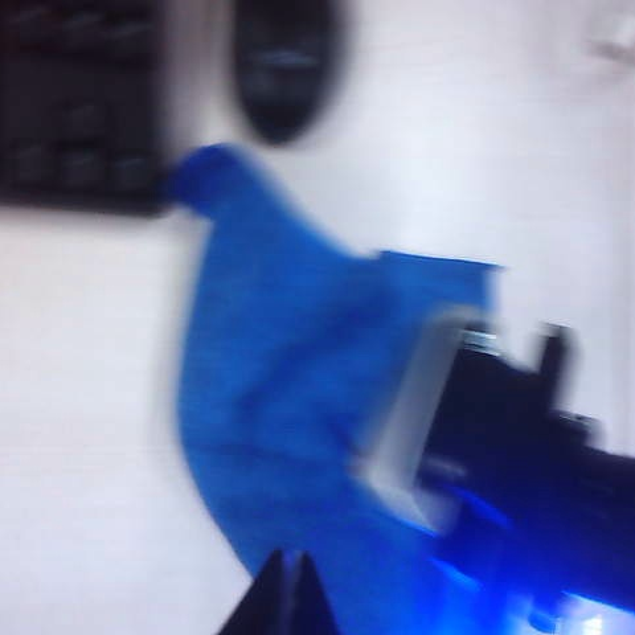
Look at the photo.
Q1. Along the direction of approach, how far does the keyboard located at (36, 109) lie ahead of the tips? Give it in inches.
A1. 8.1 in more.

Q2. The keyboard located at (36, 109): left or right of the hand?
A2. Should be left.

